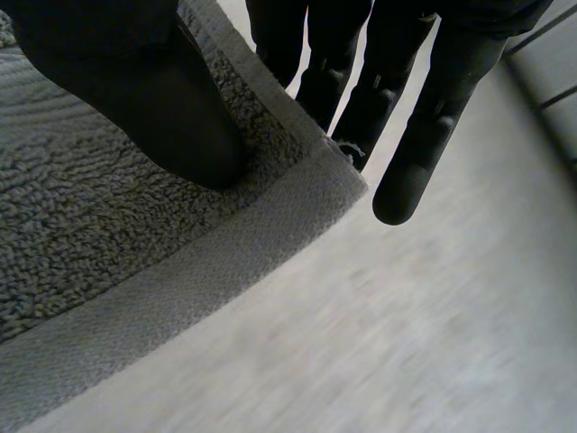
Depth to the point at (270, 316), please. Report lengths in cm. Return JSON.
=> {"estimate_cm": 54.8}
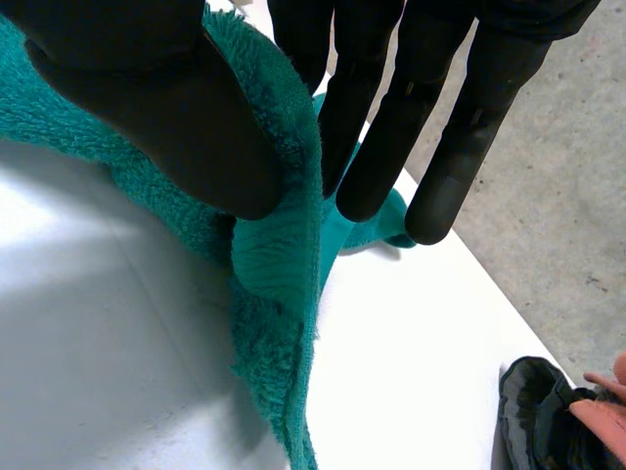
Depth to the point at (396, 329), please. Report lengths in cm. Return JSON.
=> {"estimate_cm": 27.3}
